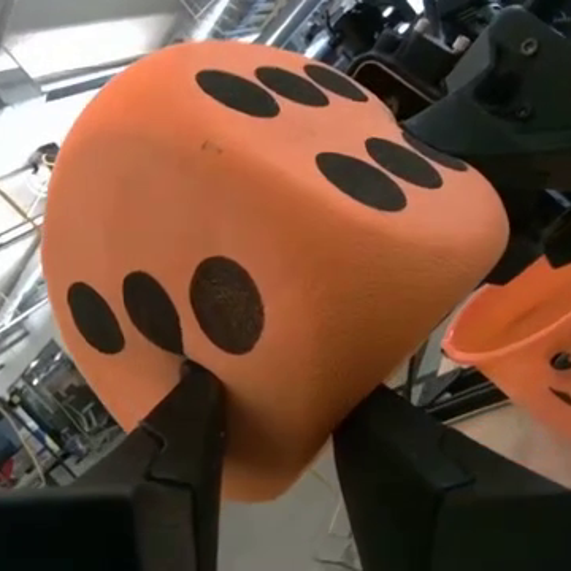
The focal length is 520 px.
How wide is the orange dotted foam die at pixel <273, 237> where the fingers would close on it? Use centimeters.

Around 7.0 centimeters, I'd say.

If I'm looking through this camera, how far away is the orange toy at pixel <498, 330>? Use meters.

0.470 meters or so.

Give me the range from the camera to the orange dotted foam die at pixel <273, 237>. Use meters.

Close to 0.079 meters.

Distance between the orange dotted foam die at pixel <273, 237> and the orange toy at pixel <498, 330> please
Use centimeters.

roughly 46.2 centimeters

